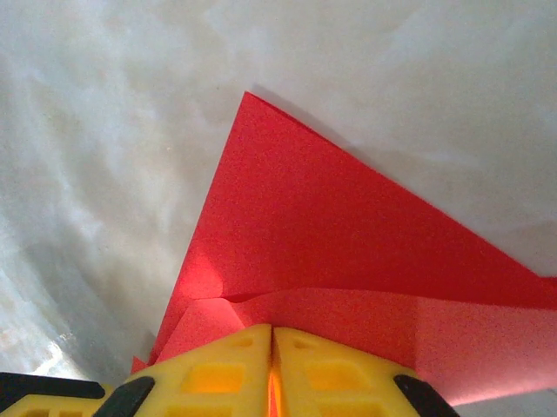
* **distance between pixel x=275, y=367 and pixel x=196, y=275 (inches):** 1.3
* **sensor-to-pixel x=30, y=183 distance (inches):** 5.5
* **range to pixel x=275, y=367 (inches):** 3.1
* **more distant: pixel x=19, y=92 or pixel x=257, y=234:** pixel x=19, y=92
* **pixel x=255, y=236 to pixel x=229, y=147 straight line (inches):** 0.9
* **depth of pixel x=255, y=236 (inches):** 3.2
